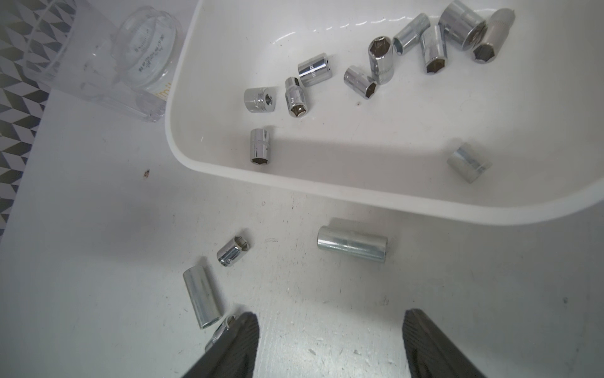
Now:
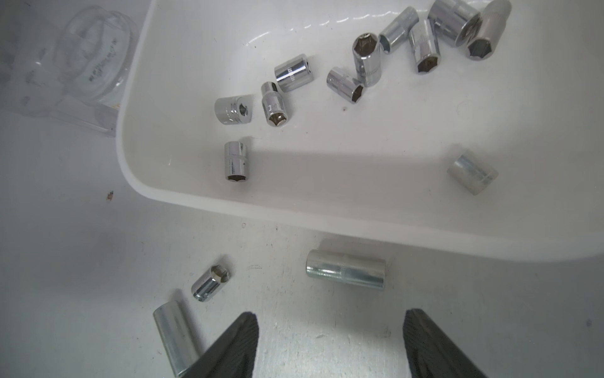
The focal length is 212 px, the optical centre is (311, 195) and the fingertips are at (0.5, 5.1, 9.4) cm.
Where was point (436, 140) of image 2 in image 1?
[438, 133]
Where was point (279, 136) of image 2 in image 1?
[299, 126]
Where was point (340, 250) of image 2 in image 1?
[347, 228]
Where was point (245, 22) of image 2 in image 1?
[273, 22]
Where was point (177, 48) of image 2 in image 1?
[215, 45]
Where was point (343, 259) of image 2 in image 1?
[350, 234]
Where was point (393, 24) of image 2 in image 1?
[406, 28]
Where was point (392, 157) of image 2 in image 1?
[398, 148]
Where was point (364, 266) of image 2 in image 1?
[368, 241]
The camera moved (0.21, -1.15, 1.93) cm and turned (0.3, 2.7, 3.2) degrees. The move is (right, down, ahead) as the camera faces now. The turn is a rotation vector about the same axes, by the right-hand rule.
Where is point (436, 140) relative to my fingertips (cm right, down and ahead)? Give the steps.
Same point in image 1: (438, 133)
Lens distortion: small, but non-square pixels can throw off triangulation
Depth by eye ≈ 13.2 cm
Right of the camera ≈ 7.7 cm
Down from the camera ≈ -3.2 cm
Offset = (right, down, depth) - fingertips = (7.7, -3.2, 13.2) - (0.5, 5.1, 9.4) = (7.2, -8.3, 3.8) cm
Between the fingers? no
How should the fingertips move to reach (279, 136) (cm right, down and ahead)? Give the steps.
Same point in image 1: (299, 126)
Lens distortion: small
With the camera's turn undone = (299, 126) rotated by (-0.3, -2.7, -3.2) degrees = (285, 128)
Parallax in y = 128 - 136 = -8 px, too small to triangulate
Depth by eye ≈ 16.5 cm
Right of the camera ≈ -2.5 cm
Down from the camera ≈ -4.3 cm
Offset = (right, down, depth) - fingertips = (-2.5, -4.3, 16.5) - (0.5, 5.1, 9.4) = (-3.0, -9.4, 7.1) cm
Between the fingers? no
